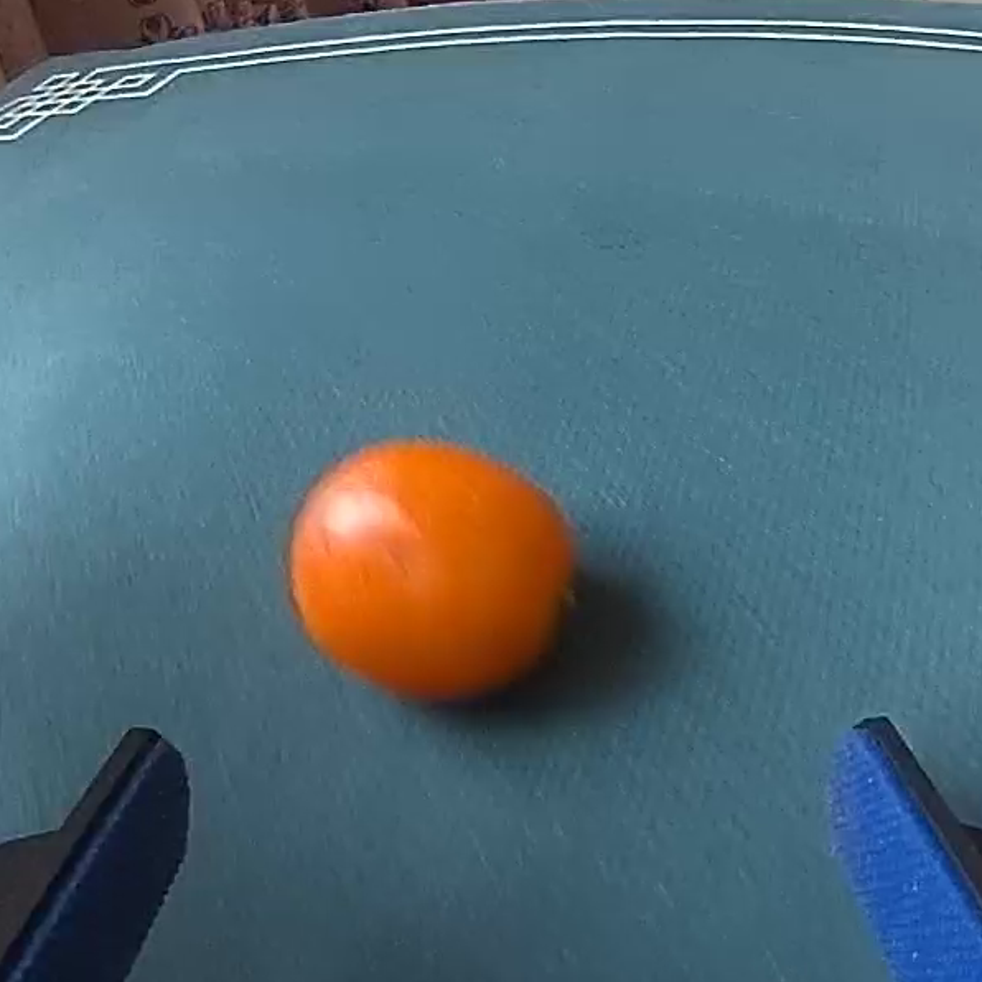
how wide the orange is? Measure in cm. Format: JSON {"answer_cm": 4.0}
